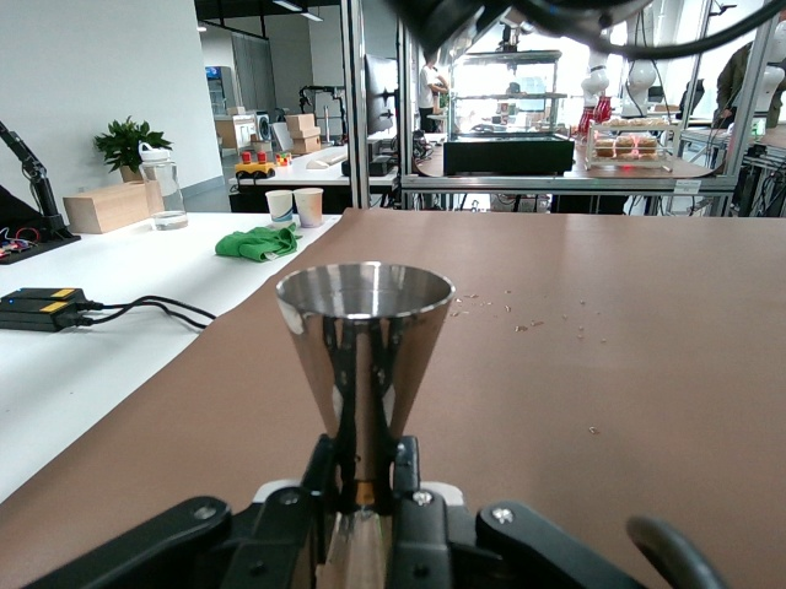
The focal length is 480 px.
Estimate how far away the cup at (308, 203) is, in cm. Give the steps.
True span: about 9.5 cm
Edge pixels: (308, 188), (308, 227)
Span in pixels = 227 - 188 = 39 px
Distance from the camera = focal length * true span / span in pixels = 480 * 9.5 / 39 = 116.9 cm
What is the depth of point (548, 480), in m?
0.381
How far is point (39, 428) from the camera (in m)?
0.467
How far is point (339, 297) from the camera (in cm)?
14.5
